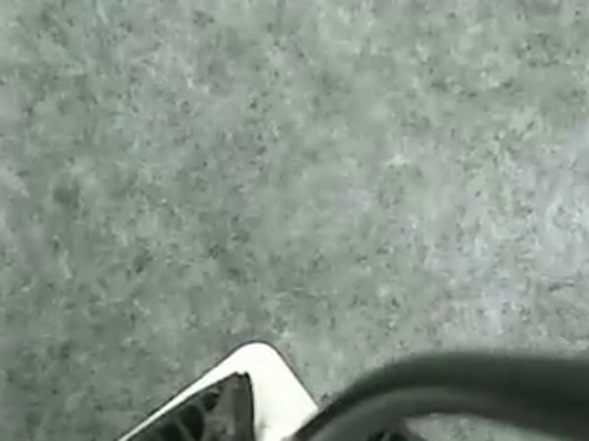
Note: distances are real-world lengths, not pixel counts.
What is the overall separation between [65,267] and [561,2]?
0.355 ft

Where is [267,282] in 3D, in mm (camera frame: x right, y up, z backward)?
(-5, -11, -156)

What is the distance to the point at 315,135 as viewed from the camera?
161 mm

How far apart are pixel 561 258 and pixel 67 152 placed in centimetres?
9.5

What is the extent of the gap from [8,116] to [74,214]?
20 mm

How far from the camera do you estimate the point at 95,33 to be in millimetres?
156

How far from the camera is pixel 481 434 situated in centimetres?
15.9

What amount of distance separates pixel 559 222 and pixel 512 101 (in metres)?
0.03

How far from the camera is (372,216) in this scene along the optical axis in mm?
161

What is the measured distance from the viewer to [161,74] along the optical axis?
15.7 cm

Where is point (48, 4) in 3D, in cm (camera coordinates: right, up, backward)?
(-4.3, 3.8, -15.6)

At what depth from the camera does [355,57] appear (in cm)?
16.4

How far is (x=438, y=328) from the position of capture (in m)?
0.16

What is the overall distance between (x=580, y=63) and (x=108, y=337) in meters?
0.10

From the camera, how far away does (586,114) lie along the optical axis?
6.70 inches

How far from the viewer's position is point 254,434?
0.12m

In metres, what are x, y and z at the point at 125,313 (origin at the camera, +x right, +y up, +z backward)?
(-0.030, -0.016, -0.152)

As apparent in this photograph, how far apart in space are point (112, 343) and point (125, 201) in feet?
0.08
